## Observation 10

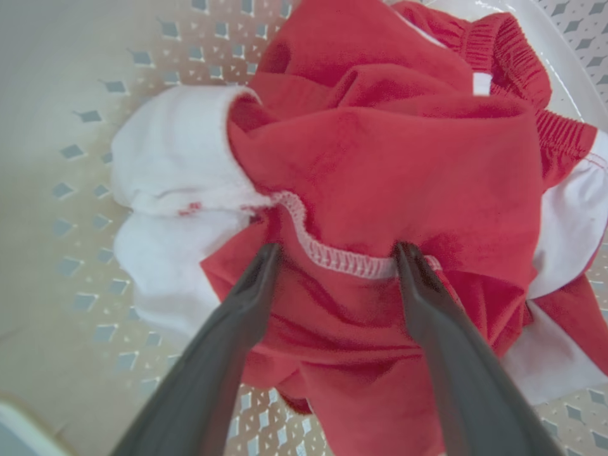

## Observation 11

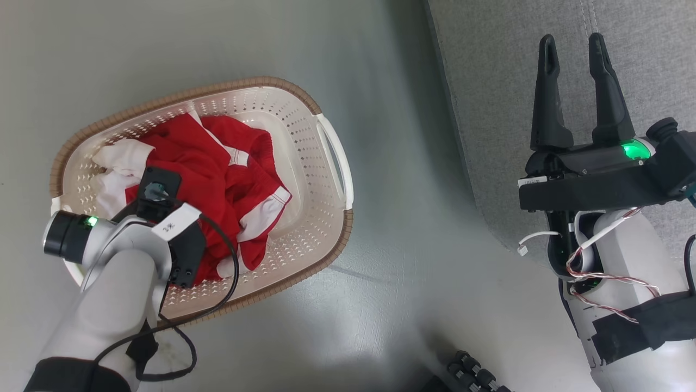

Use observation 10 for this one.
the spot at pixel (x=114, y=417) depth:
9.8 cm
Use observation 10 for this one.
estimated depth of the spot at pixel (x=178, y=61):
12.5 cm
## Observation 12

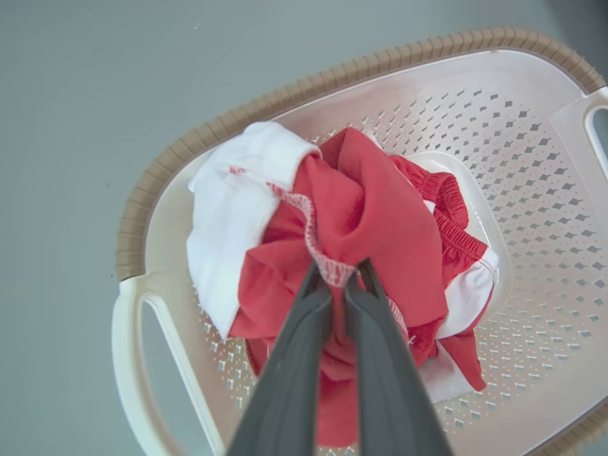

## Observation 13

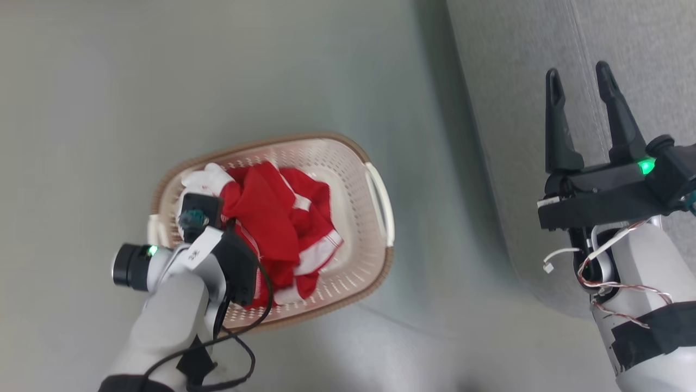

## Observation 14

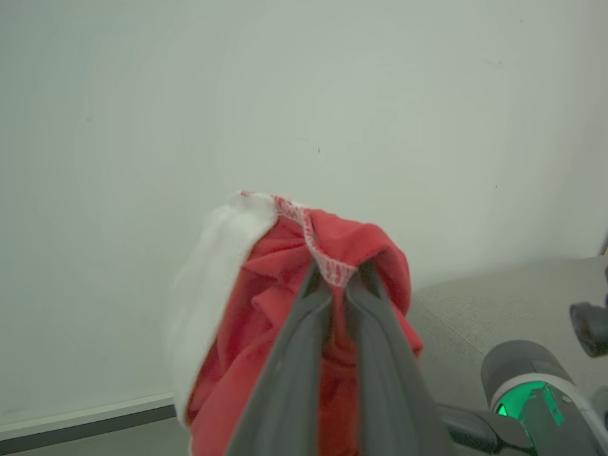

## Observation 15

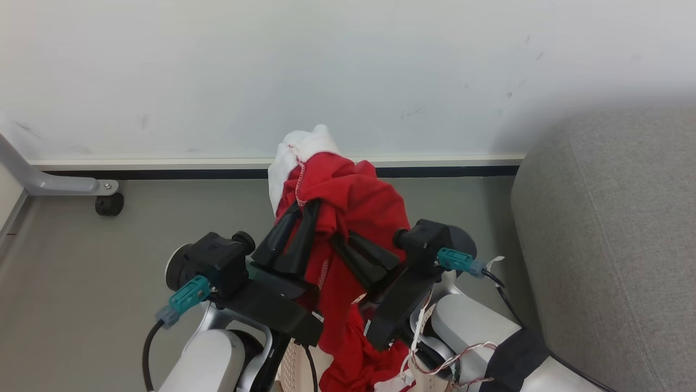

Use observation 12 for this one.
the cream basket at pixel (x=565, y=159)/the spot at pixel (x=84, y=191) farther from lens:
the spot at pixel (x=84, y=191)
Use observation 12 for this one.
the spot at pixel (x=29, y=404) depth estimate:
27.8 cm
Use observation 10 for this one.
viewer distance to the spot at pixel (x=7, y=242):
9.4 cm
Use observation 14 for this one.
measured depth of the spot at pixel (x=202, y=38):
48.2 cm
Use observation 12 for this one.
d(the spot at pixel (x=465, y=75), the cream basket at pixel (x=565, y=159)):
9.1 cm
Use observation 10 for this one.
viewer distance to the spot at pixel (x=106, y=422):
9.5 cm
